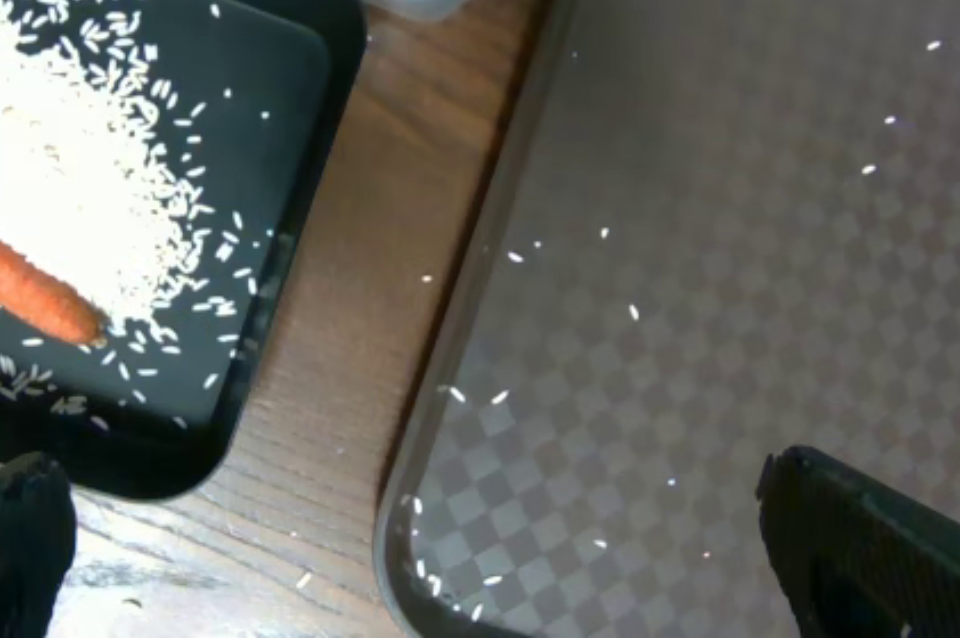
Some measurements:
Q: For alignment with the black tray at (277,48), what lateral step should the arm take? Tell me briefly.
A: 52 millimeters left, approximately.
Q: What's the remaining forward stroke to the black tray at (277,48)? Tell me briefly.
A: Around 217 millimeters forward.
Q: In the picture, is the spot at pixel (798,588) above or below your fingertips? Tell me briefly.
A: In the picture, the spot at pixel (798,588) is below the fingertips.
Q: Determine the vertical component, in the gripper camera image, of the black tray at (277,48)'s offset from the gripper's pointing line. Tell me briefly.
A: Move 9 millimeters up.
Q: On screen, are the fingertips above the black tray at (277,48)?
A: No.
